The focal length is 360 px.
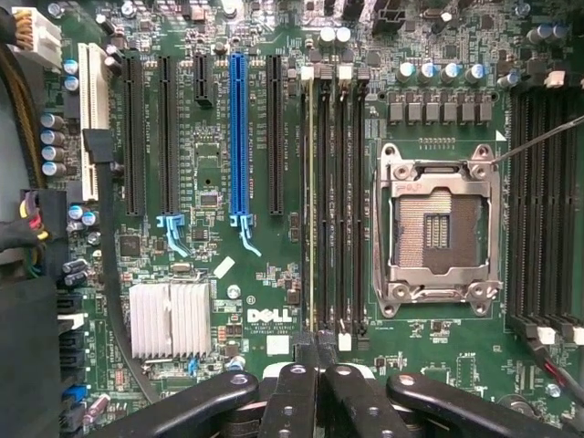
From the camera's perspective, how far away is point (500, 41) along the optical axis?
0.21 metres

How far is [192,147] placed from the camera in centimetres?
21.1

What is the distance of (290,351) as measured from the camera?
21.7cm

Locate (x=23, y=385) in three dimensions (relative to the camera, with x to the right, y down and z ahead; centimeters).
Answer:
(-12.4, 7.5, 16.5)

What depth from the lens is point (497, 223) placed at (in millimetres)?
214

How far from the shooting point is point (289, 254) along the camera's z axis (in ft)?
0.70

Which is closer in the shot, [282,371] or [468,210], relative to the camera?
[282,371]

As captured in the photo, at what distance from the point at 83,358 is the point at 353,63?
23.9cm

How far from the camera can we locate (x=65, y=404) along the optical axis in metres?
0.20

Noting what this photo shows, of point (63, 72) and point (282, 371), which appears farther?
point (63, 72)

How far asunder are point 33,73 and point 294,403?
22.5cm

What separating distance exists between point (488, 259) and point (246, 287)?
5.71 inches

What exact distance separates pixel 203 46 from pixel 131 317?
161 millimetres

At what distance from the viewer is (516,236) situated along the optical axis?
210mm

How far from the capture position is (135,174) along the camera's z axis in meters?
0.20

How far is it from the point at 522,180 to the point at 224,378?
0.20 metres

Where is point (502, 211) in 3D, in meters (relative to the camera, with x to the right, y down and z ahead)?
(0.127, -0.007, 0.214)

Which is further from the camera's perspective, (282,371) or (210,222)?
(210,222)

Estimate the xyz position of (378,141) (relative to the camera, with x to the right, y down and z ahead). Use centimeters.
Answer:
(5.1, -4.8, 21.1)

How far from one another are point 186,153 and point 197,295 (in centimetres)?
8.3

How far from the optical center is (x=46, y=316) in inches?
7.19
